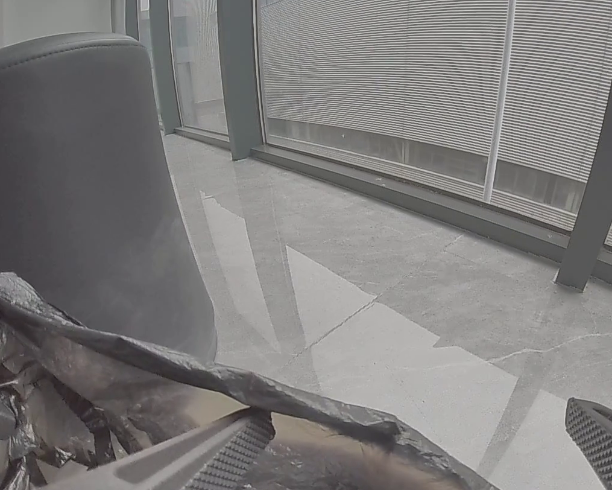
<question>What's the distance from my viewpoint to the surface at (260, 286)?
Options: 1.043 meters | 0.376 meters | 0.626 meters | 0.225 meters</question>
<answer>0.626 meters</answer>
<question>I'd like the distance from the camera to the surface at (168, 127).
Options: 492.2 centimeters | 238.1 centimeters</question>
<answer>238.1 centimeters</answer>
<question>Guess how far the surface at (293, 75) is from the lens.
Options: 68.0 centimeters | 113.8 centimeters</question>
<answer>113.8 centimeters</answer>
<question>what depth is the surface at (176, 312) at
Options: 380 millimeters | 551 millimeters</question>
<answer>380 millimeters</answer>
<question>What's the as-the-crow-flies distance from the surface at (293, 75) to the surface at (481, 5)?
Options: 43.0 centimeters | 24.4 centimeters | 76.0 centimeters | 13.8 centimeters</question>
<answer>76.0 centimeters</answer>
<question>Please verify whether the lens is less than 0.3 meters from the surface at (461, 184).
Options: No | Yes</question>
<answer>No</answer>
